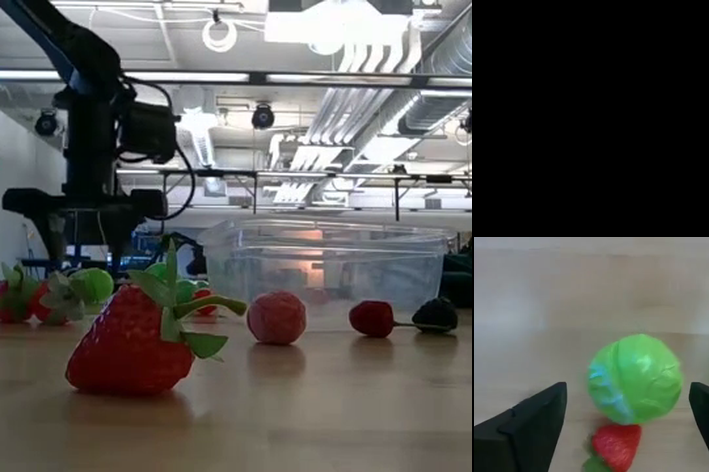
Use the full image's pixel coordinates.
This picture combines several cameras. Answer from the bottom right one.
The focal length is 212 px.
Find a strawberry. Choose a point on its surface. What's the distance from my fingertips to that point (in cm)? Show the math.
Where the fingertips would meet: pixel (633, 393), depth ~ 11.0 cm
Strawberry: pixel (615, 446), depth ~ 13.4 cm
Ahead = object depth - fingertip depth = 13.4 - 11.0 = 2.4 cm
Right of the fingertips ~ -0.9 cm
Down from the fingertips ~ 3.8 cm
Total distance = sqrt(ahead**2 + right**2 + down**2) = sqrt(2.4**2 + (-0.9)**2 + 3.8**2) = 4.6 cm
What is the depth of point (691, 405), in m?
0.107
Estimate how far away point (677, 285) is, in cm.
12.6
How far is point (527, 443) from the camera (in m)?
0.066
